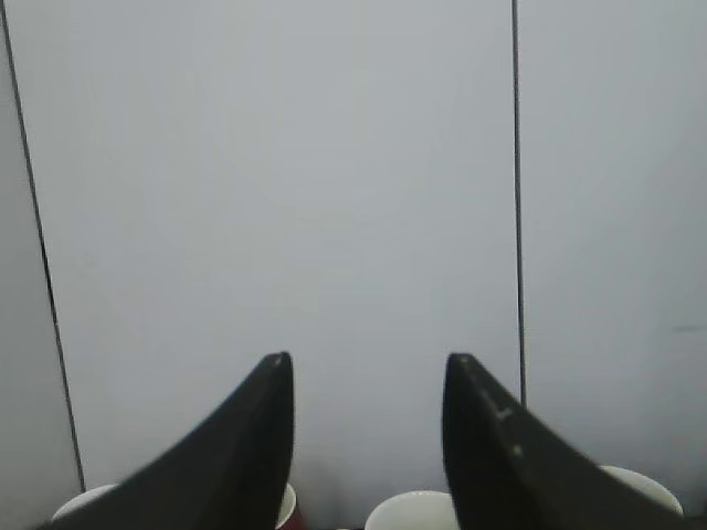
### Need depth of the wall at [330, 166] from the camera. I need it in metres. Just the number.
0.440

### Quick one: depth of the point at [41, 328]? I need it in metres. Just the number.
0.463

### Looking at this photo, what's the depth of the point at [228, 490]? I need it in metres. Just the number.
0.071

